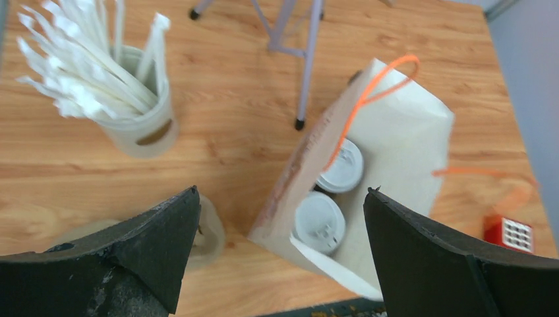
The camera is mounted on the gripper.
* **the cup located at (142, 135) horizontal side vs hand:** left
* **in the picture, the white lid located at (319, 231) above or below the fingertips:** below
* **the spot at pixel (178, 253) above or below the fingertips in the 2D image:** below
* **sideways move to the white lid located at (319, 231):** 4.9cm to the right
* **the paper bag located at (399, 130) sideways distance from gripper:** 15.3cm to the right
